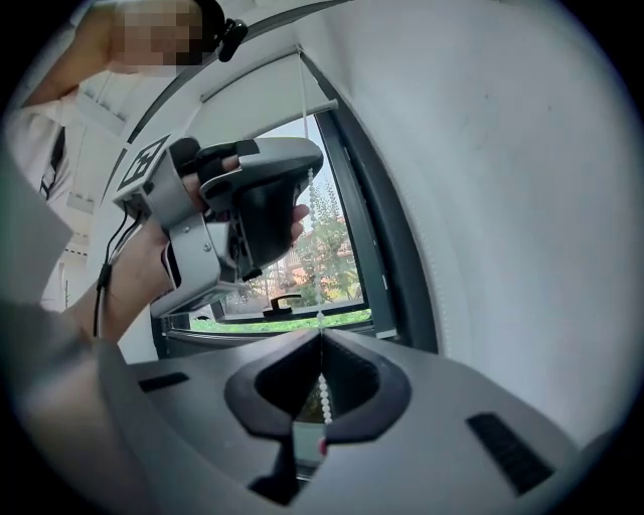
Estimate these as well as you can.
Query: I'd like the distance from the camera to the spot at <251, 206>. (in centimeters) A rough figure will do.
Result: 12 centimeters
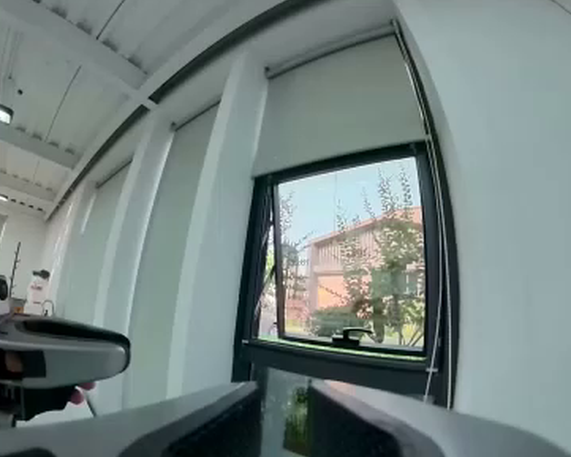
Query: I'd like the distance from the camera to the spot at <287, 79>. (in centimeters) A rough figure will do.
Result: 124 centimeters
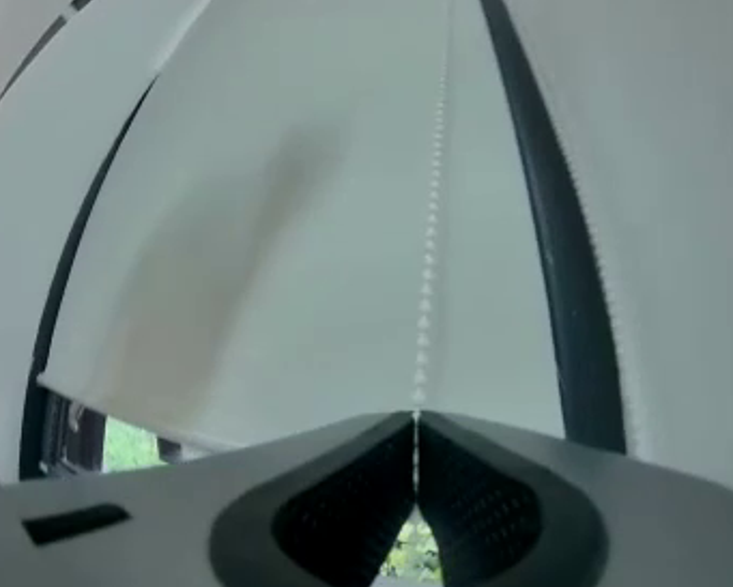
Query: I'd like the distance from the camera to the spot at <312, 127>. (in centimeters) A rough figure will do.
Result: 33 centimeters
